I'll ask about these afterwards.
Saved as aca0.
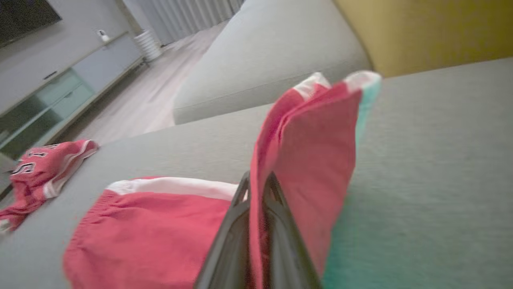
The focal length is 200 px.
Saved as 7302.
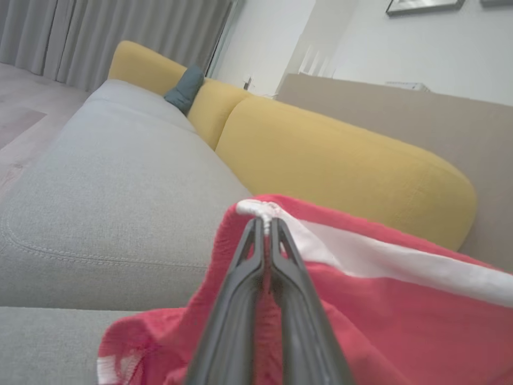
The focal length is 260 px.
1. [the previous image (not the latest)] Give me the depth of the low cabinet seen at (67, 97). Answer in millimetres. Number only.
1806
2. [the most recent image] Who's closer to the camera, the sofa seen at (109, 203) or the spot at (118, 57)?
sofa seen at (109, 203)
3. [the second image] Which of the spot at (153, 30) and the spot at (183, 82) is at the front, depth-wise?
spot at (183, 82)
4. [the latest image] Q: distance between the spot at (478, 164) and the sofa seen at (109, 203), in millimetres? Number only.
868
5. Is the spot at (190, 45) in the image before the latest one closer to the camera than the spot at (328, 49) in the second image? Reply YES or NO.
NO.
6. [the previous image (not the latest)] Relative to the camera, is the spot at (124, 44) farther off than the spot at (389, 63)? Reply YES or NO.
YES.
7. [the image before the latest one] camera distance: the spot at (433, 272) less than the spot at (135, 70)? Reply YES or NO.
YES.
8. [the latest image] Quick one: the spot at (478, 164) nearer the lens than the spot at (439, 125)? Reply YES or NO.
YES.
